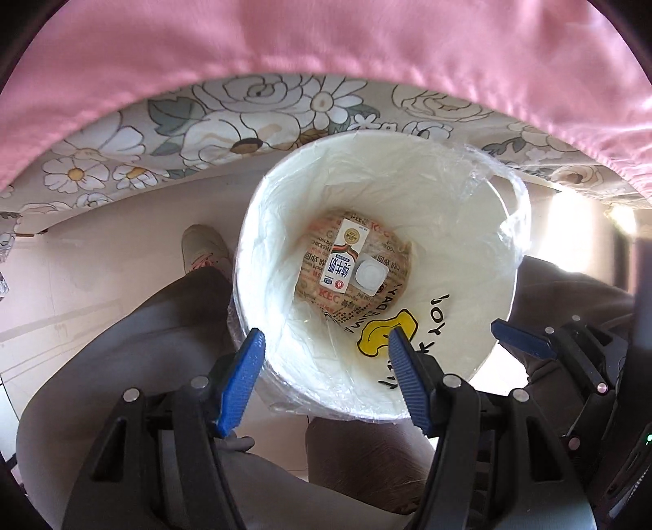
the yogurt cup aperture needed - 5.0 centimeters
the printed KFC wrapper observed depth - 42.4 centimeters
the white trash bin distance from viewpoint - 20.1 centimeters
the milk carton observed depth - 41.8 centimeters
